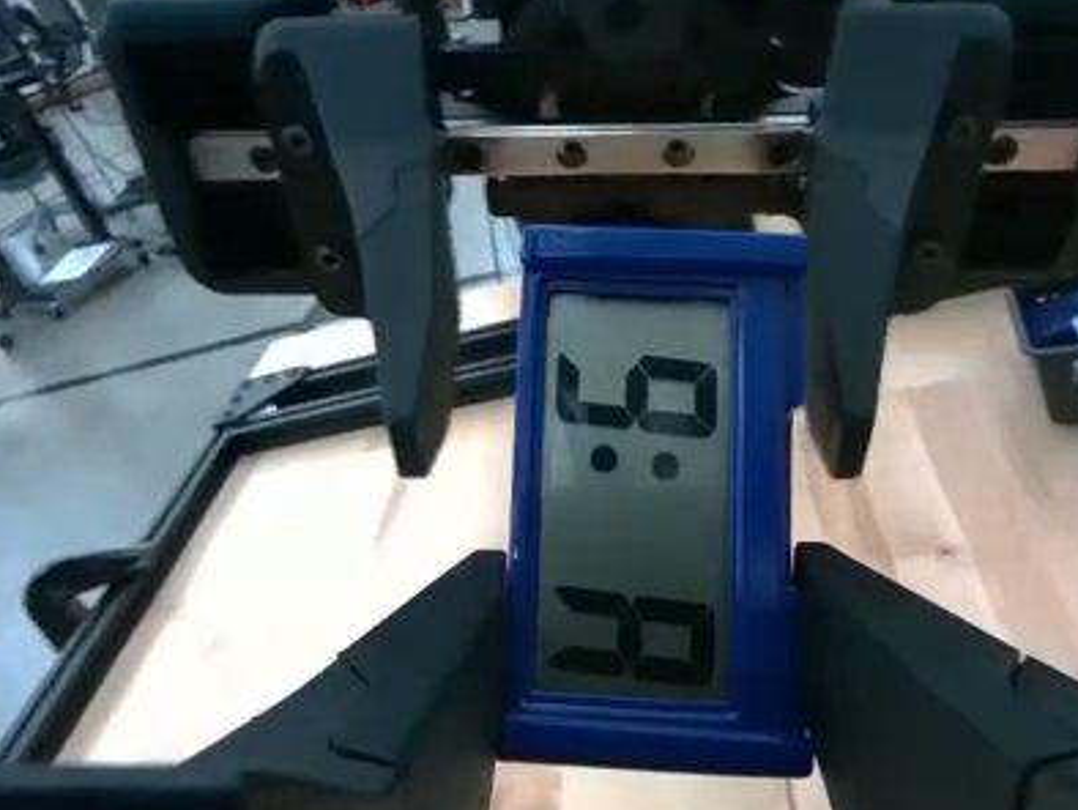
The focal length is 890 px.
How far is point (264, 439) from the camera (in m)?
0.630
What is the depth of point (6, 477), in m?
2.894
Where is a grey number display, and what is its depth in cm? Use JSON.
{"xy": [655, 526], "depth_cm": 9.7}
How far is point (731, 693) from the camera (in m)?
0.093
